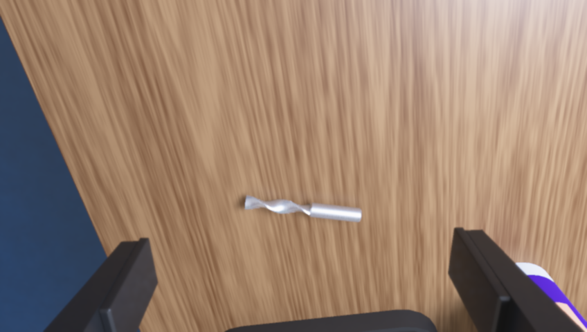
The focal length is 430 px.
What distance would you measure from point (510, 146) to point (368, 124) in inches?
4.29

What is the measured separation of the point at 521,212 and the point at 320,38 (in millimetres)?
216

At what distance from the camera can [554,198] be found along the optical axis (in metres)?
0.342

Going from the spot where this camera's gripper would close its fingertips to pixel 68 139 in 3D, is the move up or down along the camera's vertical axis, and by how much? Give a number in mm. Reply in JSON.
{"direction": "up", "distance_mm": 42}

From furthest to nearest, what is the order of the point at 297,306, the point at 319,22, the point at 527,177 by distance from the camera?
the point at 297,306
the point at 527,177
the point at 319,22

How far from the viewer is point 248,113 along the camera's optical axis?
11.90 inches

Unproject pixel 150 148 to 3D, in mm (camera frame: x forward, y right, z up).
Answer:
(312, -104, 13)

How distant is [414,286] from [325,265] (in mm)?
83

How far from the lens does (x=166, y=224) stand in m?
0.343

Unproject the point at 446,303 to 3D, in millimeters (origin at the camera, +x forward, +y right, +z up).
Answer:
(390, 139, -125)

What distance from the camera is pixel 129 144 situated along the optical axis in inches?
12.22

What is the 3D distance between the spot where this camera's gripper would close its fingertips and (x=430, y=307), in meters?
0.325

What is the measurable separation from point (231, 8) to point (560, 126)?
0.247 meters

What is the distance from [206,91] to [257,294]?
0.187 meters

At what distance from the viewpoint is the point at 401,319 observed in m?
0.382

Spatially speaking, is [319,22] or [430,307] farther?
[430,307]

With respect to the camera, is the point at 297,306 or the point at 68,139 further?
the point at 297,306

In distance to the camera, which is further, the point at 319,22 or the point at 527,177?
the point at 527,177

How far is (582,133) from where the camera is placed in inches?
12.45

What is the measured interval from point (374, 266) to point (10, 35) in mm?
316

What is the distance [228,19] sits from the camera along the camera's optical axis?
27.3 centimetres

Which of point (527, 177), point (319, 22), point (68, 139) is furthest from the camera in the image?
point (527, 177)

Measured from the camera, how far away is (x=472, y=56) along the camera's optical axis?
0.944ft

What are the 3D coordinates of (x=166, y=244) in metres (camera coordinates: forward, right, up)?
(0.352, -0.104, -0.064)

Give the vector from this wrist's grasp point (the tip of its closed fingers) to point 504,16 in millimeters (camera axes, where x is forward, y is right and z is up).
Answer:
(167, 133, 119)

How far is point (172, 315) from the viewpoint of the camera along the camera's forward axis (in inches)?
15.29
